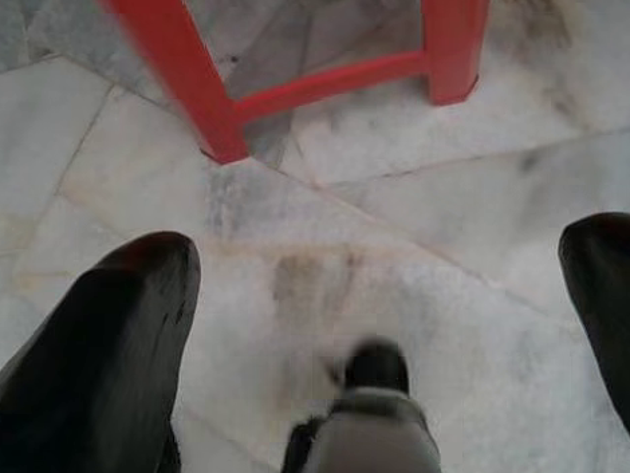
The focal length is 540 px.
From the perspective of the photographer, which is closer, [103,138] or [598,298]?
[598,298]

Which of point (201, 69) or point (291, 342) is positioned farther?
point (291, 342)

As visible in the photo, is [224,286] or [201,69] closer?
[201,69]

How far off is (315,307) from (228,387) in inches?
5.81

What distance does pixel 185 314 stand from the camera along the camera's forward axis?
0.099 metres

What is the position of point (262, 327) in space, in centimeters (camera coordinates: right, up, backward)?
(-6.6, -11.3, -66.8)

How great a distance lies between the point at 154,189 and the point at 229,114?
0.646 feet

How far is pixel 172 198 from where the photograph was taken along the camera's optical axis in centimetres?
69.8

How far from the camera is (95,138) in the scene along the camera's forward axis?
72.1 centimetres

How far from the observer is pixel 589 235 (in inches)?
3.69

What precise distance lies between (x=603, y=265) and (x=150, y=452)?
0.249 ft

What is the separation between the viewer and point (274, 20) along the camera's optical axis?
704 mm

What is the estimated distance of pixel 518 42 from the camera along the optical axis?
25.86 inches

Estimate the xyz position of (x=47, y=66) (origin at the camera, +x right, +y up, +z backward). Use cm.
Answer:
(-37.5, 23.8, -74.4)

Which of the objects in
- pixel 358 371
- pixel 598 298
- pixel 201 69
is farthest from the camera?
pixel 358 371

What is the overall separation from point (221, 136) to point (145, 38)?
0.662 ft

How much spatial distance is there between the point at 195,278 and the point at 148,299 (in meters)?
0.030

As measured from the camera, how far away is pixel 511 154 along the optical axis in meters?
0.646

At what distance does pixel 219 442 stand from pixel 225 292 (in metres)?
0.185

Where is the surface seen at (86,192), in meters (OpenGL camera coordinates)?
(-0.307, 0.059, -0.715)

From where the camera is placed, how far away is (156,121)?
0.711 metres

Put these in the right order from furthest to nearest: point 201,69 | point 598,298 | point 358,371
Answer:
point 358,371 > point 201,69 > point 598,298

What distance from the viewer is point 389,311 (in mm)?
649
